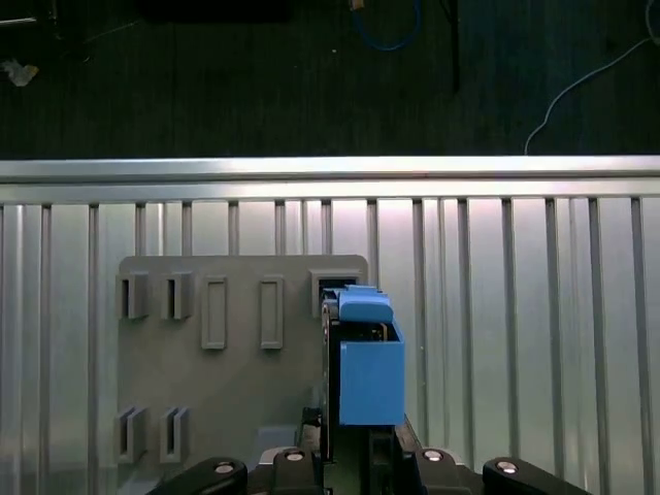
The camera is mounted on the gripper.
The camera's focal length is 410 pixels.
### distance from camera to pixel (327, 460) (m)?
0.125

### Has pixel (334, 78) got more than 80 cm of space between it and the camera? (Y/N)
Y.

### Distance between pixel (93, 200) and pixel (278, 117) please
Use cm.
89.4

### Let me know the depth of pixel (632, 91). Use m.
1.231

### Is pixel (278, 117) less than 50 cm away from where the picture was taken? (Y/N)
N.

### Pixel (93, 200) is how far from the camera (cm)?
34.4

